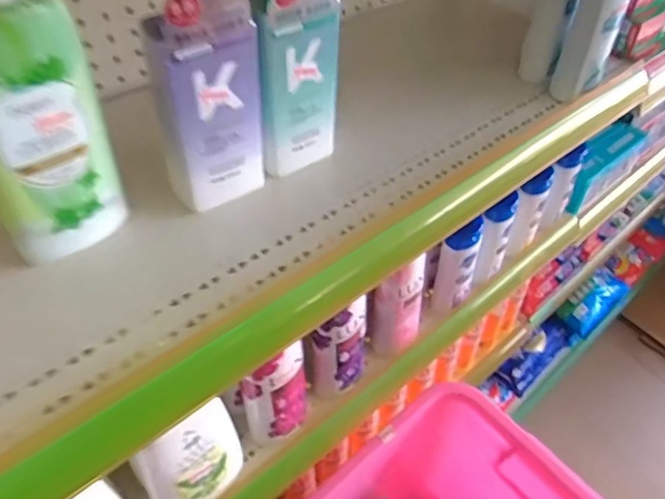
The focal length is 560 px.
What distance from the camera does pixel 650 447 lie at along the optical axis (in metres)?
1.556

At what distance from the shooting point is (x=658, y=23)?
2.392 ft

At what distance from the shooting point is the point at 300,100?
0.494 metres

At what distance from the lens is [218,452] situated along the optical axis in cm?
56.7

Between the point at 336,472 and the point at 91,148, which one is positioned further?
the point at 336,472

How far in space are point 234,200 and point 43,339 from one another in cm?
18.6

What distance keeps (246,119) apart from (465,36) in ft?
1.422

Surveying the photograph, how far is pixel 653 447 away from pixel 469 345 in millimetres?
942

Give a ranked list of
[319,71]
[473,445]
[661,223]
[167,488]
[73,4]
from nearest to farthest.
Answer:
1. [73,4]
2. [319,71]
3. [167,488]
4. [473,445]
5. [661,223]

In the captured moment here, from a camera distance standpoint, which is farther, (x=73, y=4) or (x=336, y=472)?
(x=336, y=472)

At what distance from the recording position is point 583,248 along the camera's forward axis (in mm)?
1226

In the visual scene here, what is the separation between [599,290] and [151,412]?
4.151 ft

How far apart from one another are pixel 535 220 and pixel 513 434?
0.983 feet

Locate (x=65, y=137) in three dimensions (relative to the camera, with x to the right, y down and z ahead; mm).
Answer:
(-186, -80, 402)

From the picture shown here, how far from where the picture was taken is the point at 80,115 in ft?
1.311

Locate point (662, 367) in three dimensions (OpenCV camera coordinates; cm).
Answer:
(99.8, 35.6, 163.6)

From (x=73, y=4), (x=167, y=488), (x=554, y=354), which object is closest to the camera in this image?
(x=73, y=4)

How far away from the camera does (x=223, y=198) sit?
0.506m

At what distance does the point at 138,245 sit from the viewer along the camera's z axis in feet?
1.616

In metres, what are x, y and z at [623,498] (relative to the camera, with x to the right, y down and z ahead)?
(0.804, 0.683, 1.537)

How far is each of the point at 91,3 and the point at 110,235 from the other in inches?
7.28

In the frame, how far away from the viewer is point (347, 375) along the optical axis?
0.676 metres

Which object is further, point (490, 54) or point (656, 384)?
point (656, 384)
